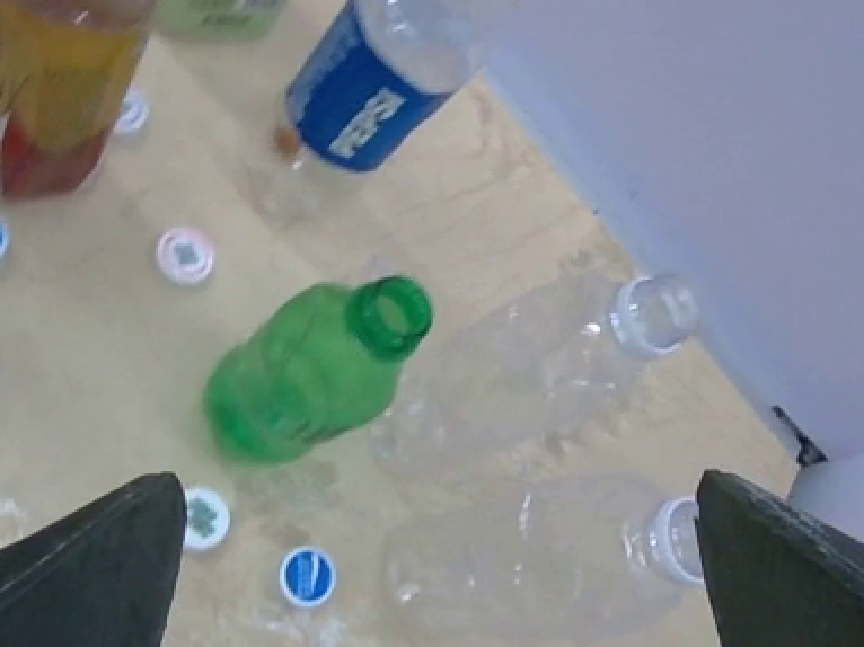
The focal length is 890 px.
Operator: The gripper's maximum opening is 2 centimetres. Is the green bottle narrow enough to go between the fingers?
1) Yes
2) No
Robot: 2
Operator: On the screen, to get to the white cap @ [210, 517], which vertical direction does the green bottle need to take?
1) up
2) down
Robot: 2
